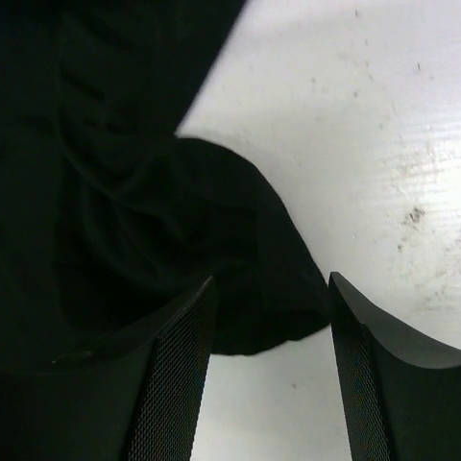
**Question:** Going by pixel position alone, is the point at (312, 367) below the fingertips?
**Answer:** yes

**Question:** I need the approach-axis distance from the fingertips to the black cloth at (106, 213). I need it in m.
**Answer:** 0.09

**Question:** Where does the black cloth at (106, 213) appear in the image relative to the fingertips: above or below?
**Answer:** above

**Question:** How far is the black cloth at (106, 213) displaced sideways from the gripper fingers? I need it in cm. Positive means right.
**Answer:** -11

